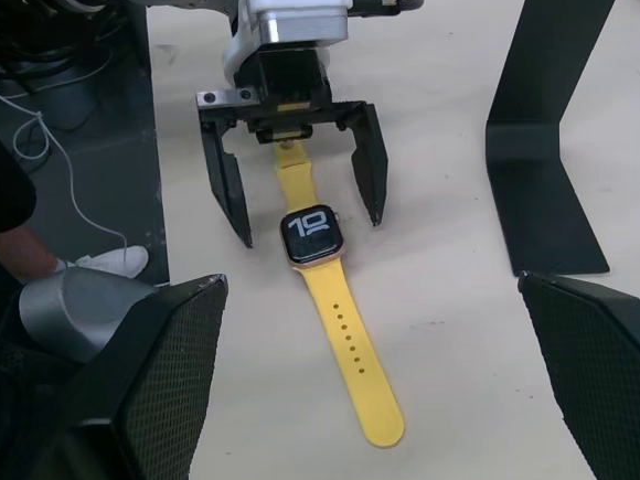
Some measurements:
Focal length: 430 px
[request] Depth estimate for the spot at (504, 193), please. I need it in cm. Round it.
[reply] about 28 cm
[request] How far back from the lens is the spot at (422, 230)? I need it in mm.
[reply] about 274 mm
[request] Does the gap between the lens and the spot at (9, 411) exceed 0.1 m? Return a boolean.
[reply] true
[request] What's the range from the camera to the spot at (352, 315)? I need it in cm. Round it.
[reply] about 24 cm
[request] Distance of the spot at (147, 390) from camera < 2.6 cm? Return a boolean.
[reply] false
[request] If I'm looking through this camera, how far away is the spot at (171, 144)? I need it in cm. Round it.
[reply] about 34 cm
